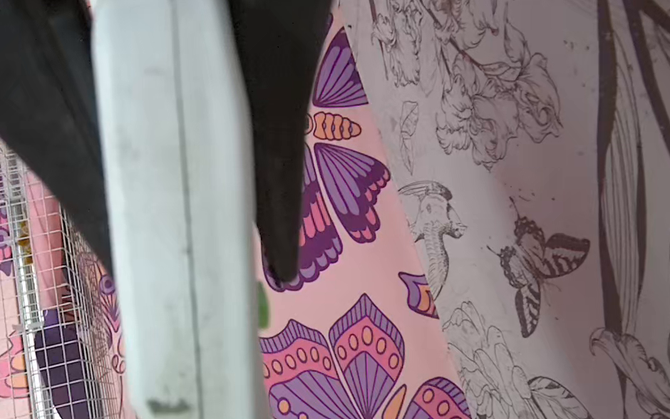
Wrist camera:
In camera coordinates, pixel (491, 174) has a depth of 0.389 m.
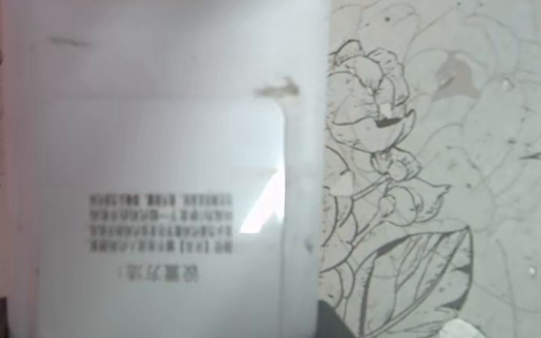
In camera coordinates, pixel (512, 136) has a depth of 0.157 m.
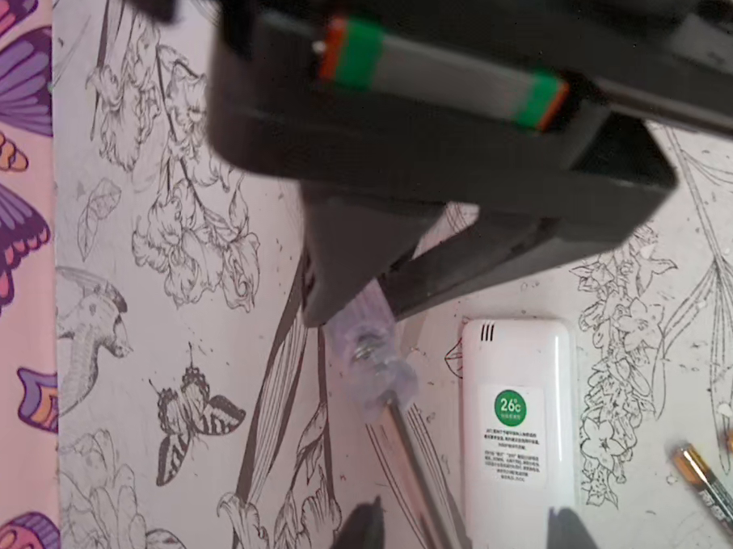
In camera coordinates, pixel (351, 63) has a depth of 0.056 m.
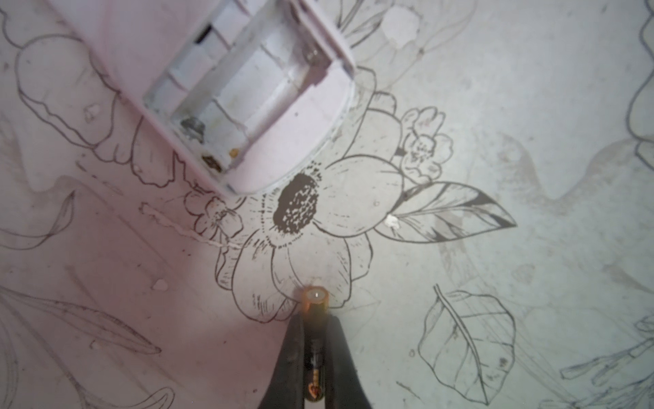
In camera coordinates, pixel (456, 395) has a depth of 0.102 m.
